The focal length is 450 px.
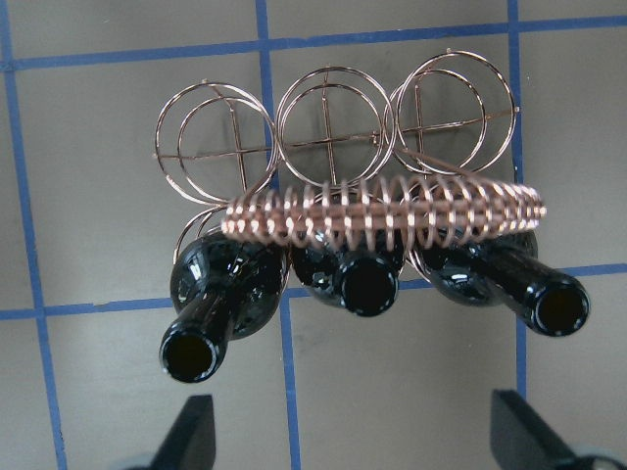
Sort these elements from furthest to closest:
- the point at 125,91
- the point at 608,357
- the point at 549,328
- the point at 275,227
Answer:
the point at 608,357, the point at 125,91, the point at 549,328, the point at 275,227

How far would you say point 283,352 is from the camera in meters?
0.459

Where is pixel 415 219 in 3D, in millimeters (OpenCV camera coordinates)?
(27, -3, 127)

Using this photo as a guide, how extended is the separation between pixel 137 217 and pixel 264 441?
26.2 centimetres

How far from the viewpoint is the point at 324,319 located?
455 mm

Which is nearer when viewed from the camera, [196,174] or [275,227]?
[275,227]

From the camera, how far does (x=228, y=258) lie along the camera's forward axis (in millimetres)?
270

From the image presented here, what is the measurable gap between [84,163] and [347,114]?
0.840ft

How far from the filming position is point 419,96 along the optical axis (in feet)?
1.408

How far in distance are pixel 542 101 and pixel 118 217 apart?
16.72 inches

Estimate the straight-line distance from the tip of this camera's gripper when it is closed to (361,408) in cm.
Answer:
33.2

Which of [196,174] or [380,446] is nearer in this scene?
[196,174]

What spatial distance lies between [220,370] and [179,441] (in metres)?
0.362

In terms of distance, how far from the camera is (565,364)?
465mm

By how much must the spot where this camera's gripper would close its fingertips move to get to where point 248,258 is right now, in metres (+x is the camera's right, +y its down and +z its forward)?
(-0.054, -0.044, 0.116)

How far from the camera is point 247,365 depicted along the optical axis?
46.0 cm

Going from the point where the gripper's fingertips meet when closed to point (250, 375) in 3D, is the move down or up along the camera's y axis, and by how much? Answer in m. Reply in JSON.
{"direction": "down", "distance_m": 0.086}

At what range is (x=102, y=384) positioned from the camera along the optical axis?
46.0cm

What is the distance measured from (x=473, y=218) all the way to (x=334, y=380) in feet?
1.210

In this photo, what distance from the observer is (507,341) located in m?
0.461

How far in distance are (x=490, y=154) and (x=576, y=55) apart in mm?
122

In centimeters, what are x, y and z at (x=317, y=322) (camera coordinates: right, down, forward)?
(-0.1, 9.1, 45.6)

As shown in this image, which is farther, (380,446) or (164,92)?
(380,446)

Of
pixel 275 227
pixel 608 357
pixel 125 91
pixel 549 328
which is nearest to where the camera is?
pixel 275 227

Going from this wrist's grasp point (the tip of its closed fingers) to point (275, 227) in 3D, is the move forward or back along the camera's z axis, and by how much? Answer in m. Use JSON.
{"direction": "back", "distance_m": 0.034}

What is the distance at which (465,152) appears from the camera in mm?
437

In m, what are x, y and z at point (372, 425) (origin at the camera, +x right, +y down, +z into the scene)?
(0.055, 0.201, 0.469)
